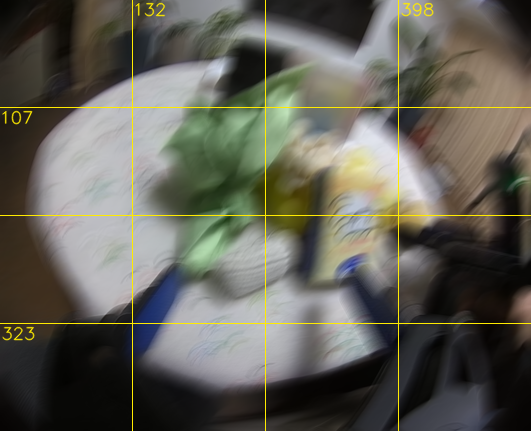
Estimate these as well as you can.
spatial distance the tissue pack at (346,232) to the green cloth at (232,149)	9 centimeters
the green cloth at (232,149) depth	11 centimeters
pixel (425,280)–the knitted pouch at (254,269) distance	20 centimeters
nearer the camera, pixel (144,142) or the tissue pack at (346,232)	The tissue pack at (346,232)
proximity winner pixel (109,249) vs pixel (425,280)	Pixel (109,249)
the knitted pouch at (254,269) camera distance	12 centimeters
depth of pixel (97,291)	10 centimeters
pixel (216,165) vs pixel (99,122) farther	Pixel (99,122)
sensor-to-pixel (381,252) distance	18 centimeters
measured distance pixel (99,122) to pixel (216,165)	24 centimeters
